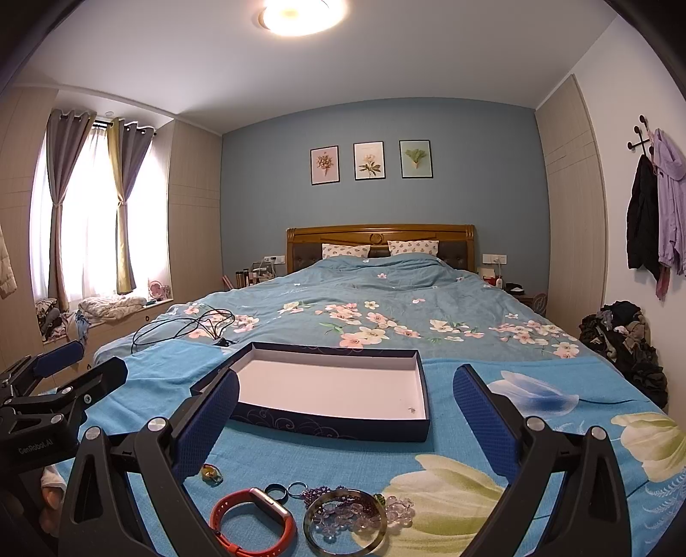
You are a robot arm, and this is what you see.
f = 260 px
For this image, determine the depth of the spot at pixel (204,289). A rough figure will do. 266 centimetres
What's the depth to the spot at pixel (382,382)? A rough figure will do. 38 centimetres
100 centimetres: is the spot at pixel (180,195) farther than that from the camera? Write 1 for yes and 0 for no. 1
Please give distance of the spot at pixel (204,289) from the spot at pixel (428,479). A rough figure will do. 298 centimetres
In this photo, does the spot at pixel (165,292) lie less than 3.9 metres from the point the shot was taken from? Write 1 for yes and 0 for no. 1
